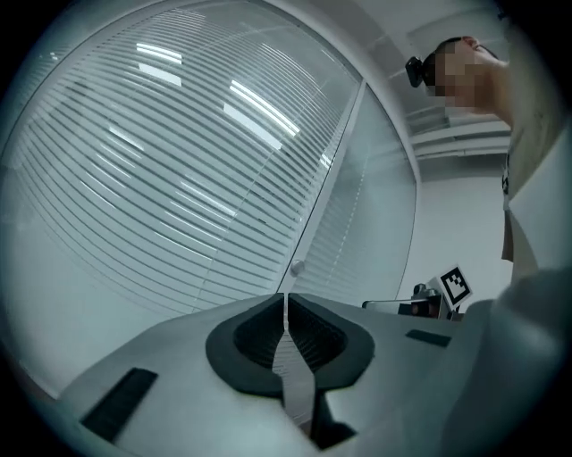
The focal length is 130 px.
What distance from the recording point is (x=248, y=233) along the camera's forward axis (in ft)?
0.865

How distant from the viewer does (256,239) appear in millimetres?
272

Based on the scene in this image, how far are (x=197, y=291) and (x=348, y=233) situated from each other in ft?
1.451

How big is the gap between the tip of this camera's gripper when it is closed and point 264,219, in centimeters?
19.2

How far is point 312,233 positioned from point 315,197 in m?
0.095

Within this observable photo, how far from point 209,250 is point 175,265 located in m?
0.068

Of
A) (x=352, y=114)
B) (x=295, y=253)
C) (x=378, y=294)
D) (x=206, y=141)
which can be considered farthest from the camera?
(x=378, y=294)

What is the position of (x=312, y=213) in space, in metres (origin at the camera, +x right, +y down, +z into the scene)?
(0.064, -0.035, 0.340)

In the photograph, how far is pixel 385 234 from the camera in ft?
1.946

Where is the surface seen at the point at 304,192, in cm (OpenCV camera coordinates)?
(4.3, -8.8, 32.9)

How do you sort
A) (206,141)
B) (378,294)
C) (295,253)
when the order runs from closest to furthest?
(206,141) → (295,253) → (378,294)

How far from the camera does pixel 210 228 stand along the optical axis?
225mm

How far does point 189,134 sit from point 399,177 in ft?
3.548

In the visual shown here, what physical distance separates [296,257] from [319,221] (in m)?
0.117

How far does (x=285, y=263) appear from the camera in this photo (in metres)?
0.309

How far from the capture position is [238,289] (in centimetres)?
25.2

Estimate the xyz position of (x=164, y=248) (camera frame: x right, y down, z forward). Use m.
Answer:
(-0.209, 0.037, 0.182)

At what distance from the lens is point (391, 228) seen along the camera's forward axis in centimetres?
62.9

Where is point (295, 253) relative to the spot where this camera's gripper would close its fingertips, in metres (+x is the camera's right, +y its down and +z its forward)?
(0.011, 0.011, 0.208)

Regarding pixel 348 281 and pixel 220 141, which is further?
pixel 348 281

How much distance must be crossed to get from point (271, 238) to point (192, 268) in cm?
16.5

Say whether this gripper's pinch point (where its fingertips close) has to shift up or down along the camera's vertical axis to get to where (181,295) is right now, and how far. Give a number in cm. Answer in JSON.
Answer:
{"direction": "down", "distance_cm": 7.3}

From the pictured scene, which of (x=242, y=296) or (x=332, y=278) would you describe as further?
(x=332, y=278)

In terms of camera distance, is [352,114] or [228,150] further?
[352,114]

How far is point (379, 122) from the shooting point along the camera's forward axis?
0.600 meters

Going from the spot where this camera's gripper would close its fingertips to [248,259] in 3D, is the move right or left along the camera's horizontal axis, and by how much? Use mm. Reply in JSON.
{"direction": "left", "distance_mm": 86}

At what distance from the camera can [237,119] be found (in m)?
0.233
